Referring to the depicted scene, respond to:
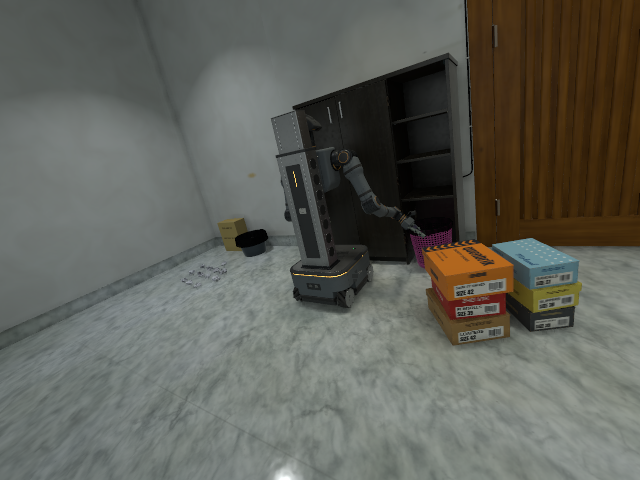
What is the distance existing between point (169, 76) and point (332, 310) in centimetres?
316.8

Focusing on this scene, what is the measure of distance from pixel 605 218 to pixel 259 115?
8.906ft

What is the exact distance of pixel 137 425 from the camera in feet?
3.870

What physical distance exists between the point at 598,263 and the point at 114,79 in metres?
4.171

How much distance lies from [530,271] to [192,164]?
3.517 meters

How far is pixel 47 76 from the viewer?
7.799ft

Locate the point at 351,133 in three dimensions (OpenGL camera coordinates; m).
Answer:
(0.213, 0.721, -1.905)

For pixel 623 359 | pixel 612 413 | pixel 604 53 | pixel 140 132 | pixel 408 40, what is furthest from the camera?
pixel 140 132

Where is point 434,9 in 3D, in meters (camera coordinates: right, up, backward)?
(0.708, 1.426, -1.741)

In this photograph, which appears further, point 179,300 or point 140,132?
point 140,132

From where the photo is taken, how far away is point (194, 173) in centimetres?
349.7

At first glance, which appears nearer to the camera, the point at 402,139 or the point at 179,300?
the point at 402,139

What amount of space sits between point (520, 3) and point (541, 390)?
192.7 centimetres

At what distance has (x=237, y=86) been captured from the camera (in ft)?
8.859

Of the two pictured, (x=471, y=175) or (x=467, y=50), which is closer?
(x=467, y=50)

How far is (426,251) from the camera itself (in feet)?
4.552

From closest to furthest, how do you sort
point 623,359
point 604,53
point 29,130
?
point 623,359 → point 604,53 → point 29,130

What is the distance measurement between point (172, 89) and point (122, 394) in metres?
3.109

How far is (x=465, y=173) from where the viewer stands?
1980mm

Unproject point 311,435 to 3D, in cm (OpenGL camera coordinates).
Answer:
(-3.0, -68.0, -97.9)

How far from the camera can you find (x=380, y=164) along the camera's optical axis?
1.881 meters

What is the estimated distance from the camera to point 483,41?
1.670 meters

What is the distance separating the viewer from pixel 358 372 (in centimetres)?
120.2
